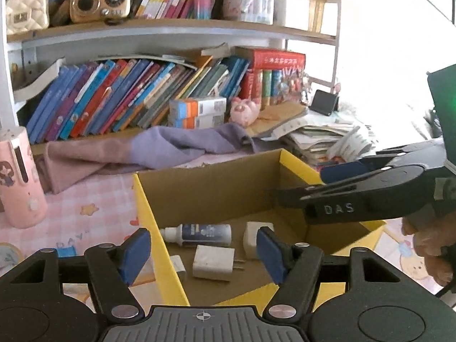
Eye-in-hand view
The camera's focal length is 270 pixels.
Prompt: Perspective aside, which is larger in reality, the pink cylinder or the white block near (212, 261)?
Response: the pink cylinder

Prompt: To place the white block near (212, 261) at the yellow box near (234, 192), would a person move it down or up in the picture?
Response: up

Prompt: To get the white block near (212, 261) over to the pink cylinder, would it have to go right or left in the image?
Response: left

